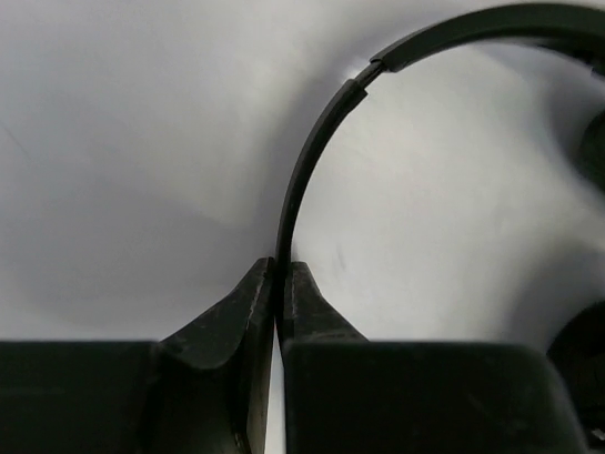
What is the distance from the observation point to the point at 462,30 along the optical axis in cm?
12.1

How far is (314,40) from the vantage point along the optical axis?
0.130m

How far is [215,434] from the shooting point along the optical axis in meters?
0.068

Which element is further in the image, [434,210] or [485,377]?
[434,210]

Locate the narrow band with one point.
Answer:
(316,140)

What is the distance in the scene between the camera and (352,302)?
6.40 inches

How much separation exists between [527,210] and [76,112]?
159 mm

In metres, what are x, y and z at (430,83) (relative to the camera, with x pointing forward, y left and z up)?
(0.142, -0.042, 0.047)

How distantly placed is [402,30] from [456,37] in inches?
0.77

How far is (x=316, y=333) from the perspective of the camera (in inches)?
3.34

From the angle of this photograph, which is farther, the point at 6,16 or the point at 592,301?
the point at 592,301

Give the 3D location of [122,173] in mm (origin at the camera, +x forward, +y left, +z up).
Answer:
(130, 54, 16)

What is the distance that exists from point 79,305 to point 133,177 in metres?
0.047

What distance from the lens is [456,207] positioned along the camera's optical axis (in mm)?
159

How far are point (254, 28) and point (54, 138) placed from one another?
65 mm

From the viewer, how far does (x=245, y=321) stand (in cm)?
9.4

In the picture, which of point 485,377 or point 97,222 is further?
point 97,222

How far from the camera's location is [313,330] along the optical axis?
0.087 metres
